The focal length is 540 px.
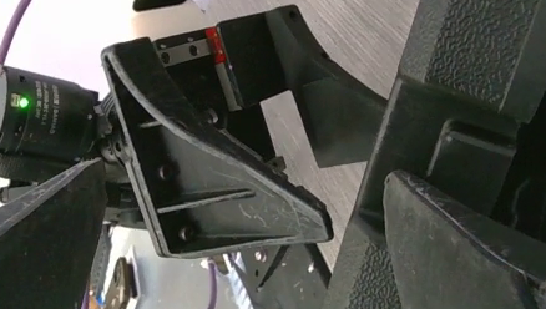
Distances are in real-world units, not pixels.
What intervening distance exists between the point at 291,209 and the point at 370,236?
7.0 cm

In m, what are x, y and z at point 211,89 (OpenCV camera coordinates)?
(-0.035, -0.037, 0.301)

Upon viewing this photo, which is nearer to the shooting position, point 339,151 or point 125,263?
point 339,151

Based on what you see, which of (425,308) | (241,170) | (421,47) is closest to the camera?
(425,308)

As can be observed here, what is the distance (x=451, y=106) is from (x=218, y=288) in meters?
0.485

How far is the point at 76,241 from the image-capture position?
0.413 ft

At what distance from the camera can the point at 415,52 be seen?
138 millimetres

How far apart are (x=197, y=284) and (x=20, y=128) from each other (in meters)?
0.390

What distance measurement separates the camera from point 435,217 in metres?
0.109

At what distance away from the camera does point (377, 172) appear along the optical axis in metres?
0.144

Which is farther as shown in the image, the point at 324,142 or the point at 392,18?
the point at 392,18

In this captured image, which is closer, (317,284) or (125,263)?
(317,284)

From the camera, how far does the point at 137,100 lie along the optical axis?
237 mm

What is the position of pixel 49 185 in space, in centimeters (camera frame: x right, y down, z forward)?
(-5.2, 0.7, 12.3)

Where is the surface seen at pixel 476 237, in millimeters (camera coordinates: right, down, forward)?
(35, 14, 95)

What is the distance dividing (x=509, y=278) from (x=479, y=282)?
1.1 centimetres

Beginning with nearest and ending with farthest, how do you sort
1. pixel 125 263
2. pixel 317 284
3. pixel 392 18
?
pixel 392 18 < pixel 317 284 < pixel 125 263

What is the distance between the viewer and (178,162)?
0.244 m

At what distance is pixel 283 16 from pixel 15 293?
0.248 m

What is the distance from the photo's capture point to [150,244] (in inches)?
31.49

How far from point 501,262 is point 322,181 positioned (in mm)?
349

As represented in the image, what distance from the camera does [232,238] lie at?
23.7 centimetres

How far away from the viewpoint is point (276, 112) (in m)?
0.503
